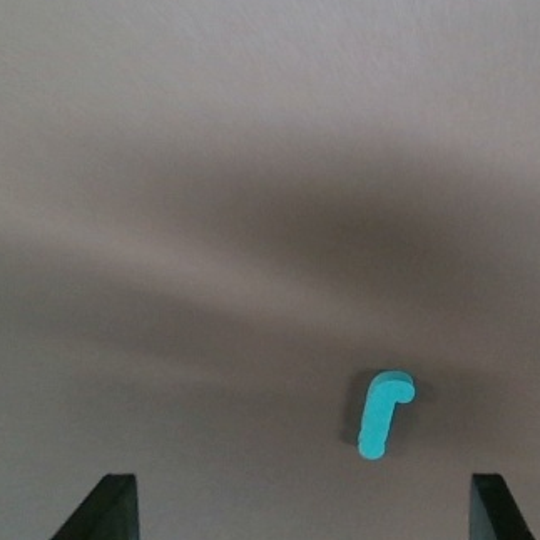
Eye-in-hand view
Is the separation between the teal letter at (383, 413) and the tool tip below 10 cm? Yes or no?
Yes
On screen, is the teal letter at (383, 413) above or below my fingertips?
Above
